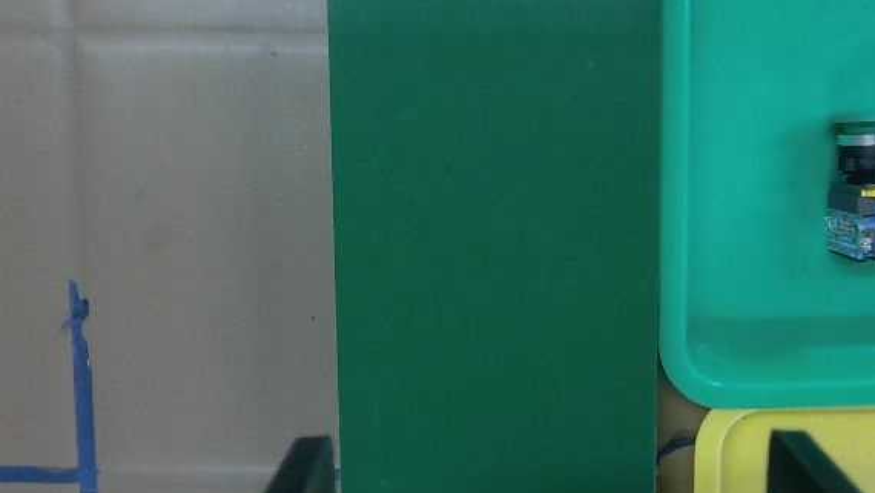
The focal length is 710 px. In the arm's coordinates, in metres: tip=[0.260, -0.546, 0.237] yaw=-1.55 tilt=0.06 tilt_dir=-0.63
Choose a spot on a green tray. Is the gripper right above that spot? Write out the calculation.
Green tray: pixel (817, 9)
Going straight down, the gripper lands at: (509, 303)
Offset right in the image ≈ 0.174 m
Offset up in the image ≈ 0.145 m
Image right, in the arm's axes = (cos(yaw), sin(yaw)) = (cos(-1.55), sin(-1.55)) = (0.021, -1.000)
Image up, in the arm's axes = (-sin(yaw), cos(yaw)) = (1.000, 0.021)
Move = offset right * image right + offset up * image up = 0.174 * (0.021, -1.000) + 0.145 * (1.000, 0.021) = (0.149, -0.171) m
New position = tip + move = (0.260, -0.546) + (0.149, -0.171) = (0.409, -0.717) m
Length of the move = sqrt(0.149^2 + (-0.171)^2) = 0.227 m
Lined up (within 0.02 m)? 0.227 >= 0.02, so no
